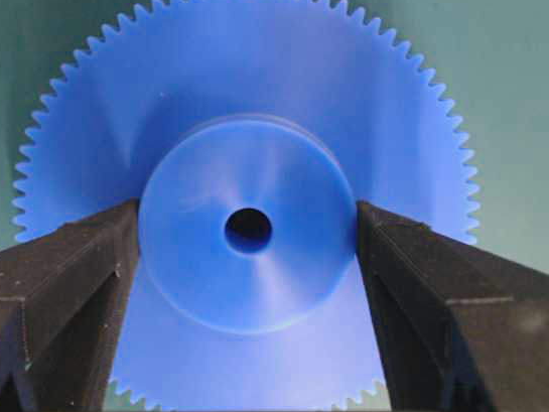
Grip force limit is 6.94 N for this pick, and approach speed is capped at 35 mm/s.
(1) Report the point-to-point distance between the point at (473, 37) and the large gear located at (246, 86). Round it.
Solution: about 3 inches
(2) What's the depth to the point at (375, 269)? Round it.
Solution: about 6 inches
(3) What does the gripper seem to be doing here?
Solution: It seems to be grasping or releasing a gear by its round hub.
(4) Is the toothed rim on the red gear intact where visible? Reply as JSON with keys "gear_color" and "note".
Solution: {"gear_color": "blue", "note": "The gear is blue, not red; no missing teeth stand out on the visible rim."}
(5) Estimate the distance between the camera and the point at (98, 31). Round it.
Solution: about 7 inches
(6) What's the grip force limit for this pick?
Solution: The grip force limit is 6.94 N.
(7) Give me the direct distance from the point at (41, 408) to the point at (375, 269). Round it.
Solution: about 3 inches
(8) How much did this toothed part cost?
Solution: Can't tell from the photo.
